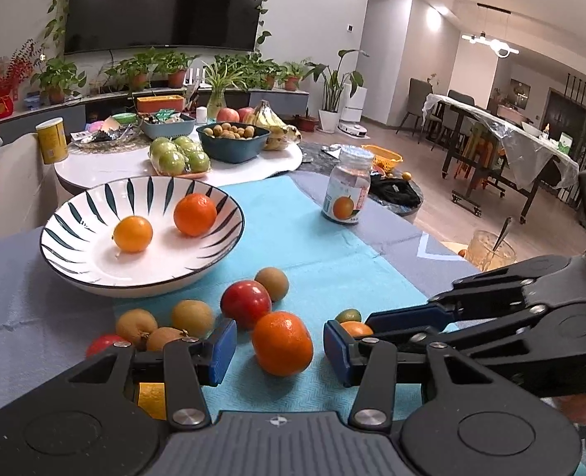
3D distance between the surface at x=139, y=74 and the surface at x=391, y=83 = 3.4m
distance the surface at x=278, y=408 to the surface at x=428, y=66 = 5.4m
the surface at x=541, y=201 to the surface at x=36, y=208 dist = 4.6m
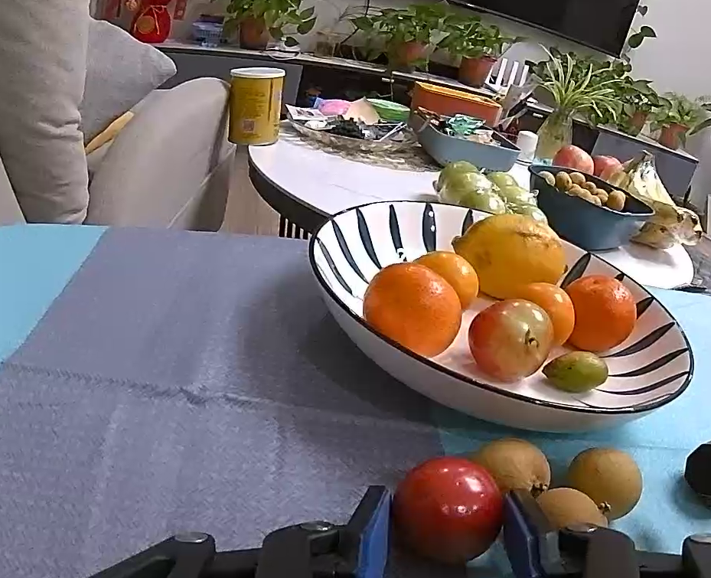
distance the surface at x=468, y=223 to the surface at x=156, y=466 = 0.2m
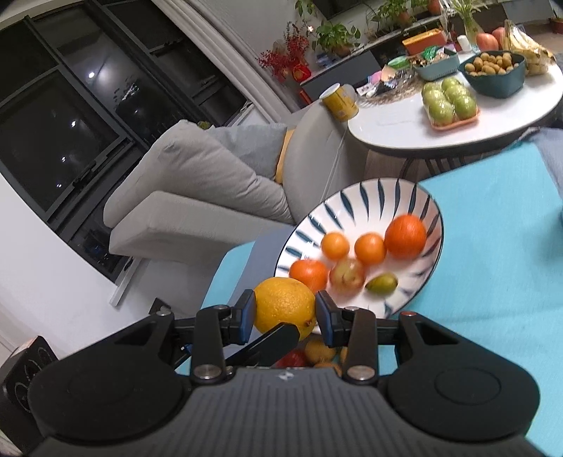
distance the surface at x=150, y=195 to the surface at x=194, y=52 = 2.1m
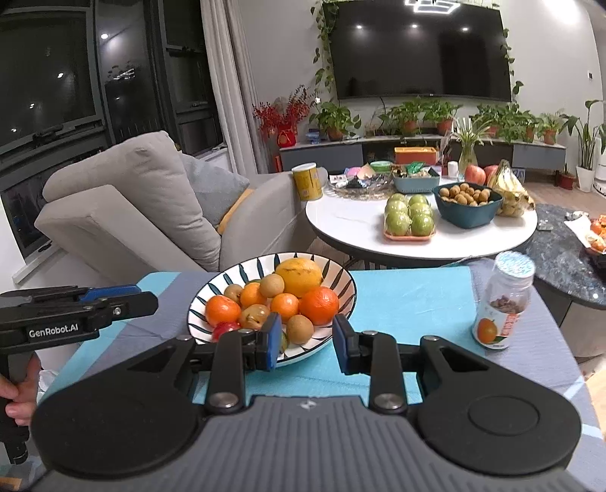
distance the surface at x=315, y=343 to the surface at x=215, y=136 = 2.3m
